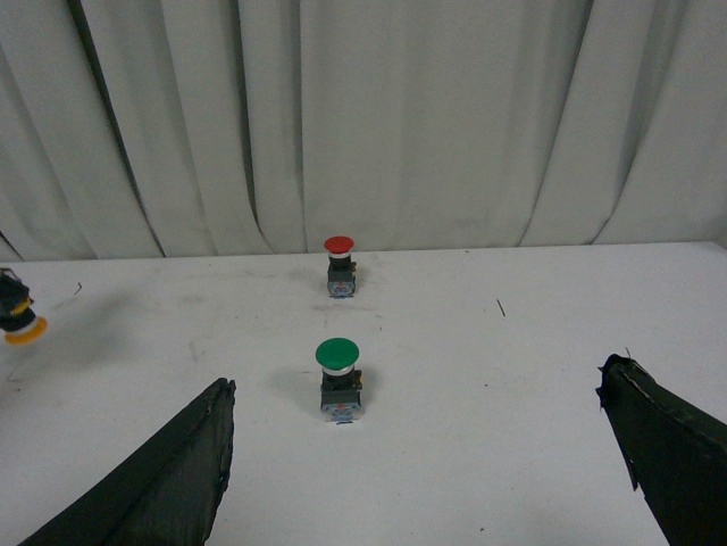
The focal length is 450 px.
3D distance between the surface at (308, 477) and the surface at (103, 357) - 29.7 cm.
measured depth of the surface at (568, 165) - 61.2 cm.
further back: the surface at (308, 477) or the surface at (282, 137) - The surface at (282, 137).
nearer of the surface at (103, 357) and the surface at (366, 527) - The surface at (366, 527).
